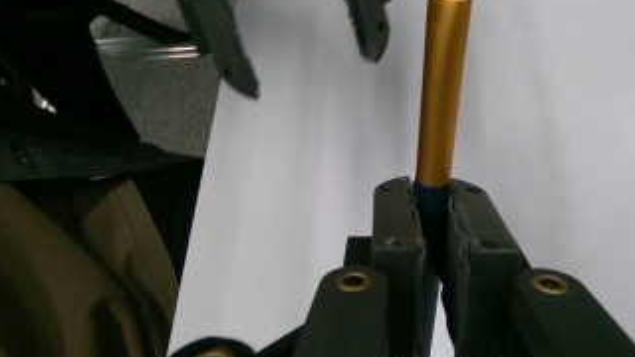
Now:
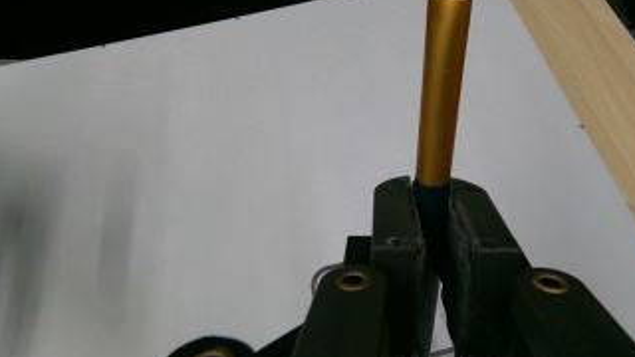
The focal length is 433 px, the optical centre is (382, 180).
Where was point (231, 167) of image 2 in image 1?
[558, 0]
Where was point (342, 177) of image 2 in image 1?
out of view
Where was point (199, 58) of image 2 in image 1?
out of view
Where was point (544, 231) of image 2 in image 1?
out of view
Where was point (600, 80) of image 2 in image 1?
out of view
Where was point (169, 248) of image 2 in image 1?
[504, 63]
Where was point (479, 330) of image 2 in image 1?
on the gripper
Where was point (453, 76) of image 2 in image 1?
on the gripper
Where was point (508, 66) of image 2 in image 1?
out of view
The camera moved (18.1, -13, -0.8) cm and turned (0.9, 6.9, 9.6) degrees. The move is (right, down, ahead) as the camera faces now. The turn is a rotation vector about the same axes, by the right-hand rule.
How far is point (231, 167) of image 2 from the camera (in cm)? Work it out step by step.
Match in image 1: (558, 0)
Lens distortion: small
With the camera's turn undone = (558, 0) rotated by (-0.9, -6.9, -9.6) degrees = (469, -7)
Shift in x = 469 - 231 = 238 px
Pixels from centre = 469 - 382 = 87 px
Depth = (focal length × move right - pixels from centre × move ahead) / shift = (433 × 18.1 - 87 × (-0.8)) / 238 = (7837.3 - (-69.6)) / 238 = 7906.9 / 238 = 33.2 cm
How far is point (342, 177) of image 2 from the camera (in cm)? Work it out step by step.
Match in image 1: out of view, so can't triangulate
Estimated depth ≈ 31.8 cm
